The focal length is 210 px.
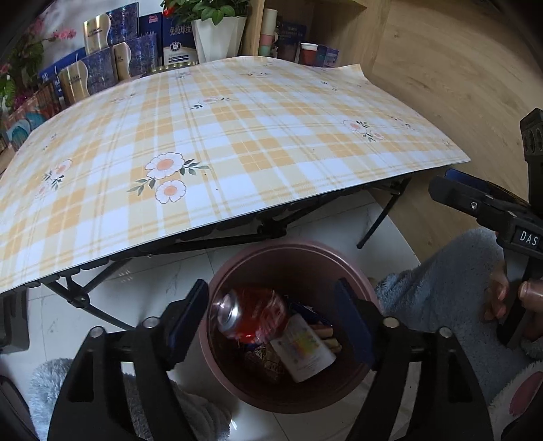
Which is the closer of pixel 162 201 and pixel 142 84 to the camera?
pixel 162 201

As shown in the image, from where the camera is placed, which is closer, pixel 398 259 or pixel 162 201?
pixel 162 201

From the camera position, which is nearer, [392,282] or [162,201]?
[162,201]

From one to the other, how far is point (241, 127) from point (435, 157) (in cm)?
35.4

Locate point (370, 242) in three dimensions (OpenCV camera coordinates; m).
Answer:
(0.402, 0.066, 0.769)

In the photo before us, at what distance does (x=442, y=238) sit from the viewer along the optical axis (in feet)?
2.01

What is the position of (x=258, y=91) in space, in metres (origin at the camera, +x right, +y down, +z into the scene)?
(-0.021, -0.236, 0.313)

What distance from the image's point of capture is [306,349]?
0.977 ft

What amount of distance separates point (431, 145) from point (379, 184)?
0.917 ft

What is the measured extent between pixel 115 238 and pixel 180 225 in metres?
0.05

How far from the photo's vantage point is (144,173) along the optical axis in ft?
0.54

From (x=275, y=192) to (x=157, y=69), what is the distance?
31.57 inches

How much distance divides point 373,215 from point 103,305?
1130 millimetres

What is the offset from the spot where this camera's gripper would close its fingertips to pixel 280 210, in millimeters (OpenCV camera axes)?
(8, -47, 35)

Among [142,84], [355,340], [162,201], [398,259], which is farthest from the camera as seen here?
[398,259]

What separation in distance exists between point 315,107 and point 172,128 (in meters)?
0.22

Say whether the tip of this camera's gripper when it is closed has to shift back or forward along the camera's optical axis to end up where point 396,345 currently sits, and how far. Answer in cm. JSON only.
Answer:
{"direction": "back", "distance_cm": 7.4}

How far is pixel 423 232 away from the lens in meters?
0.69

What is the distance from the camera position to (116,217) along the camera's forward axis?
13.3 cm

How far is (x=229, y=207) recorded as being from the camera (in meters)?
0.15

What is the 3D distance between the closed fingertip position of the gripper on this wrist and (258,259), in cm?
19.5

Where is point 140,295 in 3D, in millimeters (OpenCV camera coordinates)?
(-410, 221, 543)

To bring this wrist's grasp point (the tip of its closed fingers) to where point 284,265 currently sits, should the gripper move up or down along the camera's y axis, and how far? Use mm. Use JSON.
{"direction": "down", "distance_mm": 36}

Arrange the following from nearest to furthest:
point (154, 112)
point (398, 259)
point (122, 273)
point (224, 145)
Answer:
point (224, 145), point (154, 112), point (122, 273), point (398, 259)

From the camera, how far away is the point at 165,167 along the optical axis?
17.2 cm

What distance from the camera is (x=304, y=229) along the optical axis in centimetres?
77.1

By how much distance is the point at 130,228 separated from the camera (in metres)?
0.13
